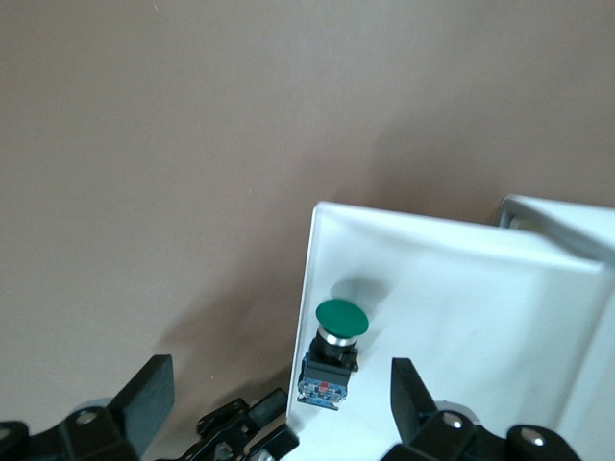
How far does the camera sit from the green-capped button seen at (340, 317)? about 10.7 in
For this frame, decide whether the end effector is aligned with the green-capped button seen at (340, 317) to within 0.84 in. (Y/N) N
